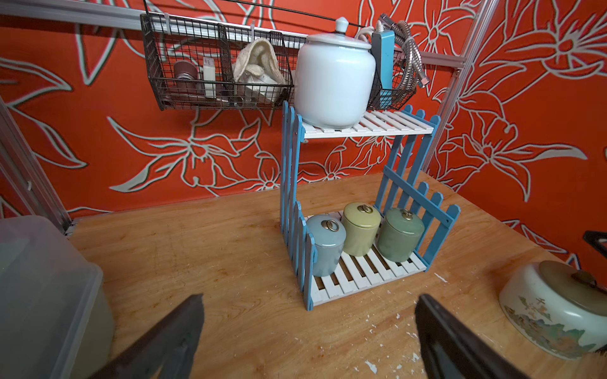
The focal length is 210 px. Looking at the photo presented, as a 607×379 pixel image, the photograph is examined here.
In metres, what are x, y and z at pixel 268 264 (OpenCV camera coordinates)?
(-0.081, 0.161, 0.450)

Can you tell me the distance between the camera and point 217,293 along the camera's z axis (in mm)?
389

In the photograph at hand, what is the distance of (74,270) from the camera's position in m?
0.255

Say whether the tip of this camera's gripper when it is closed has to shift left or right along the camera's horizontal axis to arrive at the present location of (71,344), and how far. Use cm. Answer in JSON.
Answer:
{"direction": "left", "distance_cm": 24.1}

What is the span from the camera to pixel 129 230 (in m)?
0.479

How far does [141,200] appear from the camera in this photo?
55.2cm

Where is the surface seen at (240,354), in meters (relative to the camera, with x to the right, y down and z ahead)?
(-0.100, 0.241, 0.319)

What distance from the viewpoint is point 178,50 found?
435 millimetres

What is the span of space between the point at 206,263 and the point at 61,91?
0.408m

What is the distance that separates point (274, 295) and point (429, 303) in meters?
0.362

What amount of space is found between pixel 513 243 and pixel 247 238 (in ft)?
2.345

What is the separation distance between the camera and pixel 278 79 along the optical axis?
410mm

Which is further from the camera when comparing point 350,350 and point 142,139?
point 142,139

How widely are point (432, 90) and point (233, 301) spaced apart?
915 mm

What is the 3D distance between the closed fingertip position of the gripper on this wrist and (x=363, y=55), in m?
0.303

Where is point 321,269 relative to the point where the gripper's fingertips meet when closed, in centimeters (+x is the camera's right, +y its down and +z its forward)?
(2.9, 10.5, 31.3)

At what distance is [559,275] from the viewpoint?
0.369m

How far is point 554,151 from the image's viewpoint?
0.602 m

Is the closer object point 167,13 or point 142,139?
point 167,13

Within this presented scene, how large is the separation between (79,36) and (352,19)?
573mm

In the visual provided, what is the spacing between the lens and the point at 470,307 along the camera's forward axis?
419mm

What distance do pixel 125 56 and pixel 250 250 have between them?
44.0cm

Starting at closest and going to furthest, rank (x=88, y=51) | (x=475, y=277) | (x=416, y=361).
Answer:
(x=416, y=361)
(x=88, y=51)
(x=475, y=277)

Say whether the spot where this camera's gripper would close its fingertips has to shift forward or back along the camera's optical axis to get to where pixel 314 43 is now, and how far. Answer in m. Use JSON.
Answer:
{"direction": "forward", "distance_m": 0.202}

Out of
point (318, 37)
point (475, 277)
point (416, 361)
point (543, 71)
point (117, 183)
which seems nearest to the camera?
point (318, 37)

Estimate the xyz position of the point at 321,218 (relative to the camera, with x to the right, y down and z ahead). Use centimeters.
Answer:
(2.8, 6.3, 41.1)

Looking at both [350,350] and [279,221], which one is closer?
[350,350]
